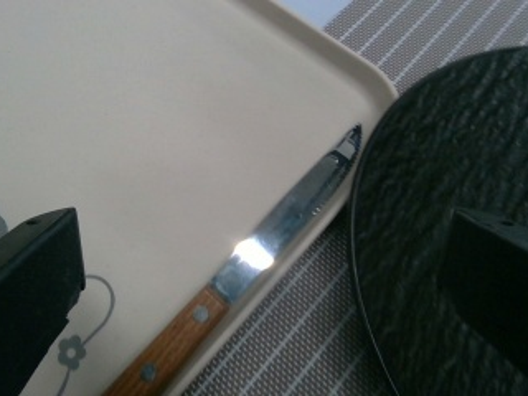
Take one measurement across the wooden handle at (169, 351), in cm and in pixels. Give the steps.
True span ~ 1.4 cm
Edge pixels: (156, 339), (182, 364)
Apparent span = sqrt((182 - 156)**2 + (364 - 339)**2) = 36 px
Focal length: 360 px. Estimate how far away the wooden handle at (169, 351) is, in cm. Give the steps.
Depth = focal length * true span / apparent span = 360 * 1.4 / 36 = 14.0 cm
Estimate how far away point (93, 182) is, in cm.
16.7
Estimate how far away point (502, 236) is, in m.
0.072
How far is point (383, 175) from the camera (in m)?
0.149
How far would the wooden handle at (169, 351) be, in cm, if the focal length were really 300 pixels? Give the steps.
Depth = focal length * true span / apparent span = 300 * 1.4 / 36 = 11.7 cm
